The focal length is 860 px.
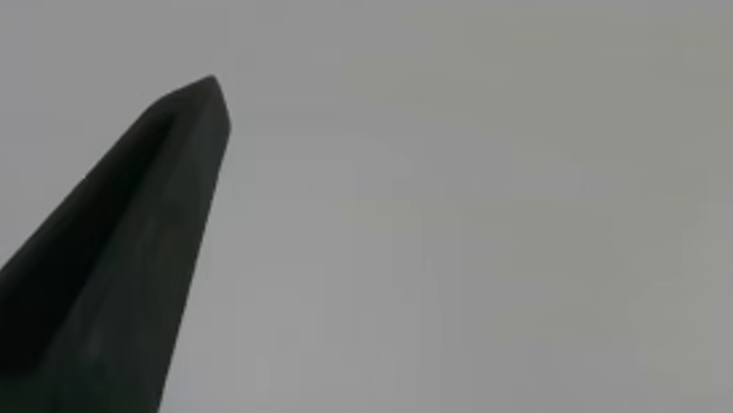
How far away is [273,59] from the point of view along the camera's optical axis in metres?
0.371

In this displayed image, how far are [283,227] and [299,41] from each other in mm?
107

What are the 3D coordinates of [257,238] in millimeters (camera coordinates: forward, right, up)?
(304, -36, -10)

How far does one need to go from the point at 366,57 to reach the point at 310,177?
0.072 m

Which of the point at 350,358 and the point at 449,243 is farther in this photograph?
the point at 449,243

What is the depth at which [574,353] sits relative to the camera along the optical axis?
25.7 centimetres

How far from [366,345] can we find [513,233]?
6.3 centimetres

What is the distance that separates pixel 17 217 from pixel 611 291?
20.8 centimetres

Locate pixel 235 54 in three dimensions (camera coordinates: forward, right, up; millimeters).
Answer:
(377, -54, 65)

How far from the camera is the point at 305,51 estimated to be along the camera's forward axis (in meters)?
0.373

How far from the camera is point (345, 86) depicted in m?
0.355

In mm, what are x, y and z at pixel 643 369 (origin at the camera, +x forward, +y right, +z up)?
(249, 82, -48)

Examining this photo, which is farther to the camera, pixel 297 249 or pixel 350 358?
pixel 297 249

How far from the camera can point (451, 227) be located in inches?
11.66

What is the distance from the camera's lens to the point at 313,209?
309mm

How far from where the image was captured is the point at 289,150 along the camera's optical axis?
0.332 meters

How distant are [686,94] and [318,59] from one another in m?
0.153

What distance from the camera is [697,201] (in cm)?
29.0

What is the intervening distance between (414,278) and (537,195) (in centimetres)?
5.5

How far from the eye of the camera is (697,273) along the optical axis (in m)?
0.269
